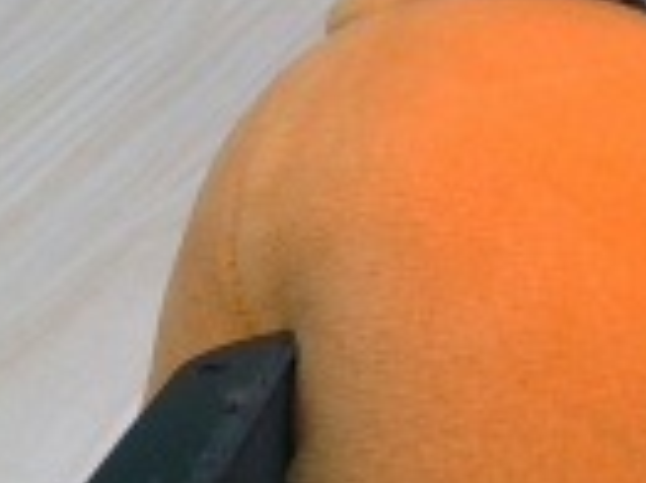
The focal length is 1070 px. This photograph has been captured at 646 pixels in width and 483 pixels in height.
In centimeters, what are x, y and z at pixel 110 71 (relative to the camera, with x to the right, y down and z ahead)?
(-5.4, -4.4, 30.1)

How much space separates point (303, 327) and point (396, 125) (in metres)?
0.02

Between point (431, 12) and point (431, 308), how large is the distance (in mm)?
39

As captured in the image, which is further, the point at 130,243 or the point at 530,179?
the point at 130,243

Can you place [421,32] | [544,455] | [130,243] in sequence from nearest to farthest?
[544,455] < [421,32] < [130,243]

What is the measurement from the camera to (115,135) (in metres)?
0.28

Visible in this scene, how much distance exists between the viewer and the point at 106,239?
25.5 cm

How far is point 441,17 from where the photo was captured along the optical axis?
4.39 inches

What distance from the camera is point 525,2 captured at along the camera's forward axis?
5.07 inches

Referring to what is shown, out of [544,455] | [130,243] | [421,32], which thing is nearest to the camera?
[544,455]

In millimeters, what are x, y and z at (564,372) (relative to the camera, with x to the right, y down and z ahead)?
(20, 11, 85)

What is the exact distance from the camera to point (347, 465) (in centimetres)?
8.7

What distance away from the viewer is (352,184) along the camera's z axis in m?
0.10

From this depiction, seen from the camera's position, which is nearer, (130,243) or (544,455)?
(544,455)

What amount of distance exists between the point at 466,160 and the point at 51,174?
194 mm

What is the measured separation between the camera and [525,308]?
8.7 cm

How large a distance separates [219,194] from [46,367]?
0.13 meters

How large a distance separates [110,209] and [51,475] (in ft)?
0.24

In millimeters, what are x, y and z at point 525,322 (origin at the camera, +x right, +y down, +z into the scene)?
(17, 7, 87)

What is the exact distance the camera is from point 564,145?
9.4 cm

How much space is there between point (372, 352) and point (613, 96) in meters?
0.03

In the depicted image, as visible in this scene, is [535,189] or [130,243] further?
[130,243]

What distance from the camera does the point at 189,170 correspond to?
26.9 cm
